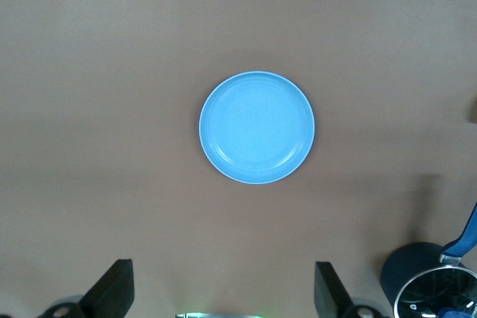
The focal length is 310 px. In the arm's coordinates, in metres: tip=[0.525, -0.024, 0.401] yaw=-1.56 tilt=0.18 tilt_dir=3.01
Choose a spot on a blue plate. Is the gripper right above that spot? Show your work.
Blue plate: at (256, 121)
Going straight down, the gripper lands at: (244, 125)
Gap right in the picture ≈ 0.022 m
Gap up in the picture ≈ 0.007 m
Picture right, in the arm's axes = (cos(yaw), sin(yaw)) = (cos(-1.56), sin(-1.56)) = (0.011, -1.000)
Picture up, in the arm's axes = (-sin(yaw), cos(yaw)) = (1.000, 0.011)
Move = gap right × picture right + gap up × picture up = 0.022 × (0.011, -1.000) + 0.007 × (1.000, 0.011) = (0.007, -0.022) m
Goal = tip + move = (0.525, -0.024) + (0.007, -0.022) = (0.532, -0.046) m
Distance to move = √(0.007² + (-0.022)²) = 0.023 m
Lined up (within 0.02 m)? 0.023 ≥ 0.02, so no
